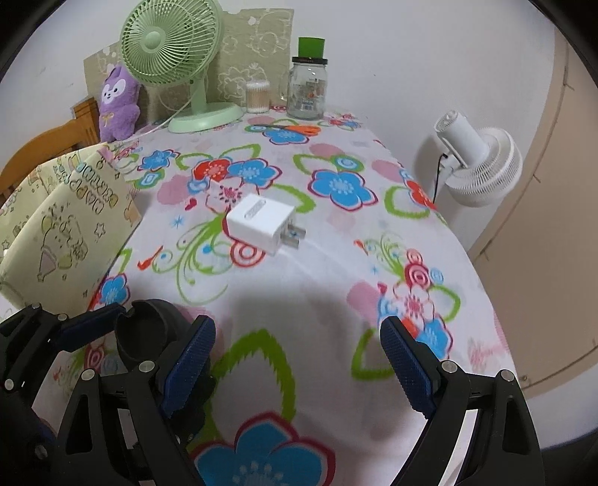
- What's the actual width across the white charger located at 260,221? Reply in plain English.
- The width of the white charger located at 260,221 is 4.3 centimetres.
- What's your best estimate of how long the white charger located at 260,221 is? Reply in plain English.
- The real-world length of the white charger located at 260,221 comes to approximately 6.1 centimetres.
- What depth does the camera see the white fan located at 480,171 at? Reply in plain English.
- The white fan located at 480,171 lies at roughly 43.6 centimetres from the camera.
